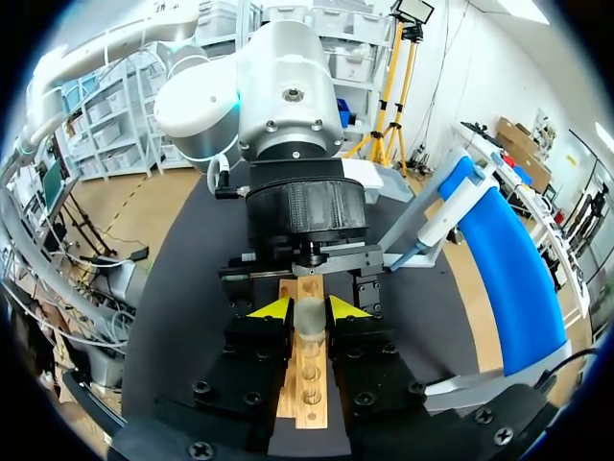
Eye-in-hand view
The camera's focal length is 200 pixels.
farther one between the surface at (221, 113) and the surface at (281, 149) = The surface at (221, 113).
farther one between the surface at (366, 247) and the surface at (386, 264) = The surface at (386, 264).
farther one between the surface at (169, 273) and the surface at (333, 391) = The surface at (169, 273).
the surface at (434, 302) ↔ the surface at (281, 149) distance = 39.8cm.
distance between the surface at (221, 113) and the surface at (386, 264) = 38.4cm.
Distance (the surface at (366, 247), the surface at (333, 391)) = 24.6cm.
the surface at (434, 302) depth (from camera) = 33.7cm.
